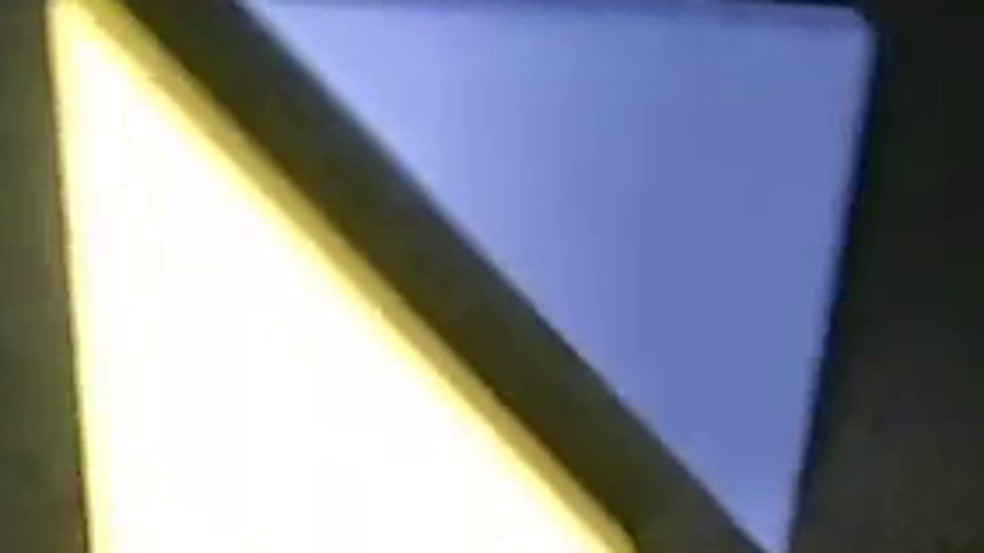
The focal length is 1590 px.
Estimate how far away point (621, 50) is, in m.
0.119
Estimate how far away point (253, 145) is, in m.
0.129
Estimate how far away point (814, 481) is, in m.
0.143
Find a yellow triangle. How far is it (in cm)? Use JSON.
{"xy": [337, 544], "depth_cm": 14.1}
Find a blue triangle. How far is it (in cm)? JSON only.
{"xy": [642, 155], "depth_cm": 12.3}
